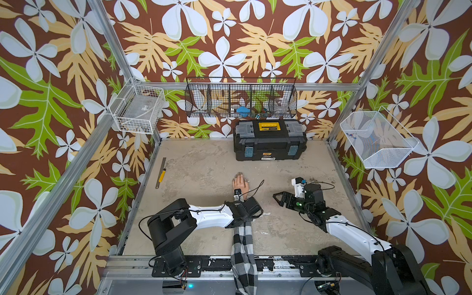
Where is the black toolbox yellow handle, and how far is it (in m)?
(272, 139), 0.990 m
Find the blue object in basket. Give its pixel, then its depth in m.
(242, 110), 0.962 m
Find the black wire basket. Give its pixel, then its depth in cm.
(257, 97), 99.5 cm
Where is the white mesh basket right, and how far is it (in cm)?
(380, 140), 83.1 cm
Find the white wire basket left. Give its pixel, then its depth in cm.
(137, 109), 86.8 cm
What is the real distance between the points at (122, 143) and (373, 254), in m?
1.039
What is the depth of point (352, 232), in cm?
52.6
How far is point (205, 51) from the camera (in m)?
0.831
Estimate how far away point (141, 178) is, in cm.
108.0
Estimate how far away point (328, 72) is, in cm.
91.6
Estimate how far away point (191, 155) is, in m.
1.148
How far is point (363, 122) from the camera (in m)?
0.970
